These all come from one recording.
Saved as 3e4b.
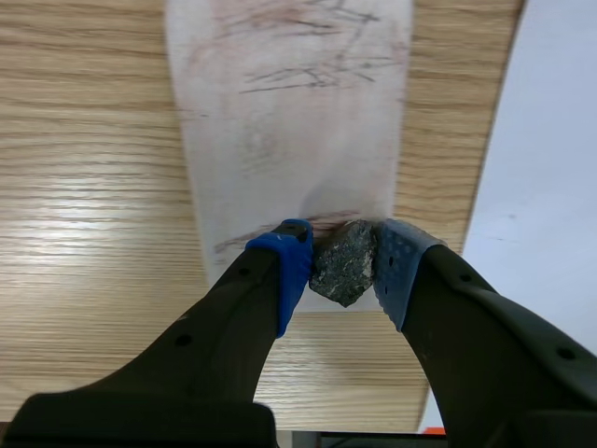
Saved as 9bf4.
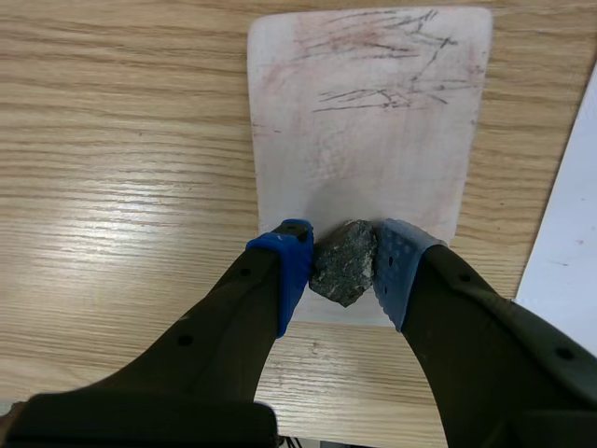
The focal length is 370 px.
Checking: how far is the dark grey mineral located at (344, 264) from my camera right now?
The dark grey mineral located at (344, 264) sits 12.7 cm from the camera.
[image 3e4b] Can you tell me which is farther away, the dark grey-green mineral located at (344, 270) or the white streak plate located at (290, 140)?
Ranking the dark grey-green mineral located at (344, 270) and the white streak plate located at (290, 140) by depth, the farther comes out as the dark grey-green mineral.
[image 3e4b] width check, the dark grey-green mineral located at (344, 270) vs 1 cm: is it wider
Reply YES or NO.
YES
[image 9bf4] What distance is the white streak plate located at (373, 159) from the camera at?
The white streak plate located at (373, 159) is at a depth of 10.3 cm.
